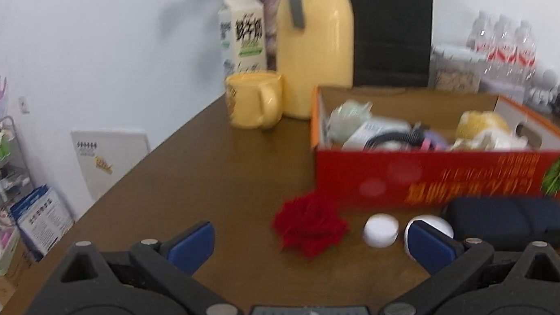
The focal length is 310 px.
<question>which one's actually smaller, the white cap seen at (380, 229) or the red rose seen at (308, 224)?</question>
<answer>The white cap</answer>
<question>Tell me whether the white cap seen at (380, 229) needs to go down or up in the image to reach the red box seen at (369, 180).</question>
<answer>Up</answer>
